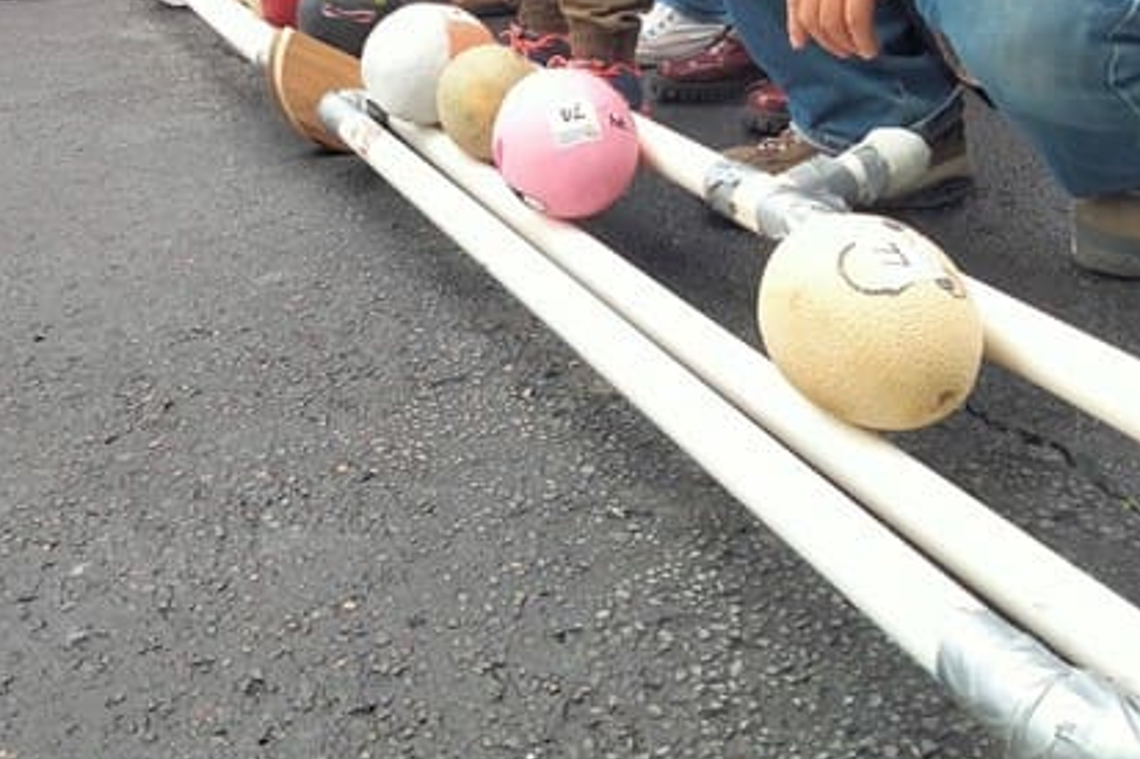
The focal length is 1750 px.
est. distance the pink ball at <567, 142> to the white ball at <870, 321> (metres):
0.5
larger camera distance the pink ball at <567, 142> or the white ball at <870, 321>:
pink ball
